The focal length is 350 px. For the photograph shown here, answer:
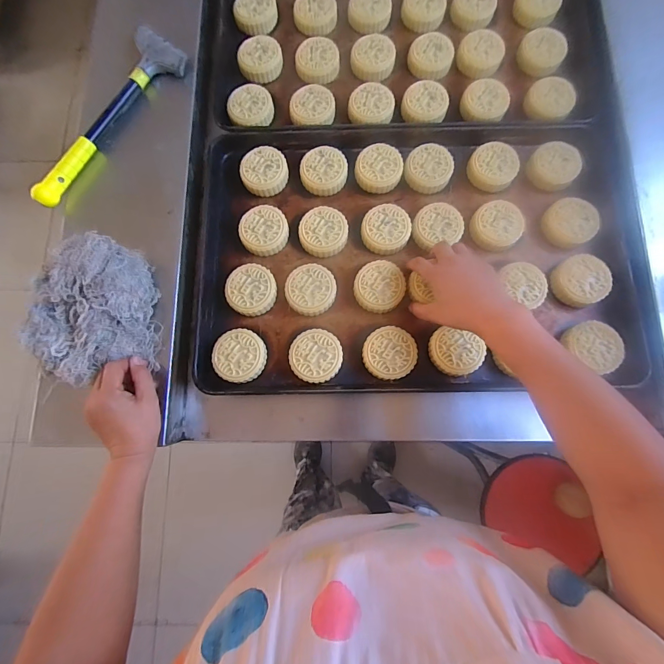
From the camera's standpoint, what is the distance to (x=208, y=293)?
50.7 centimetres

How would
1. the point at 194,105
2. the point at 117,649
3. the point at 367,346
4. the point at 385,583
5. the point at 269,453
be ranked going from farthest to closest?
the point at 269,453 → the point at 194,105 → the point at 367,346 → the point at 117,649 → the point at 385,583

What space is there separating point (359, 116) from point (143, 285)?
413mm

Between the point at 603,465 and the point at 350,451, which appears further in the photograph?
the point at 350,451

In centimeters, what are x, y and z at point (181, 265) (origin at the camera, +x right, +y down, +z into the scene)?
(-21.6, -9.5, 50.4)

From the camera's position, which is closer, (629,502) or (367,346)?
(629,502)

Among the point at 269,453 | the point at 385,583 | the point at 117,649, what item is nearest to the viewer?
the point at 385,583

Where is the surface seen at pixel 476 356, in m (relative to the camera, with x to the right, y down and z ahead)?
(0.191, 0.032, 0.463)

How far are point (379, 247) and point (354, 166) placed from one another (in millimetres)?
138

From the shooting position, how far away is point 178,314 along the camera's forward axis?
491 mm

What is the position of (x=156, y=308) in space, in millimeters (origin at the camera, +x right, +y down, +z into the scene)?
(-242, -32, 481)

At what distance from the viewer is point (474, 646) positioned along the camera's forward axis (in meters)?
0.208

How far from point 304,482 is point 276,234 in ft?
2.932

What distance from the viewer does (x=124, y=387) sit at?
42.7 centimetres

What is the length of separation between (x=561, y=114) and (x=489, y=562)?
618mm

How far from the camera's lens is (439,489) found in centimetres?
129.6

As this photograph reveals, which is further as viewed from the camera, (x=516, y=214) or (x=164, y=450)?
(x=164, y=450)

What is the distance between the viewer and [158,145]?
0.531 meters

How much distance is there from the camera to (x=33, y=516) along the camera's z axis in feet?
4.476

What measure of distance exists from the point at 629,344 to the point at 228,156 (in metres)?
0.636

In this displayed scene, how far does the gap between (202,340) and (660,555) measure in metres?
0.488

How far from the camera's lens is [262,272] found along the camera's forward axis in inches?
19.48

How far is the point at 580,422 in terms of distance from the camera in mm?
323
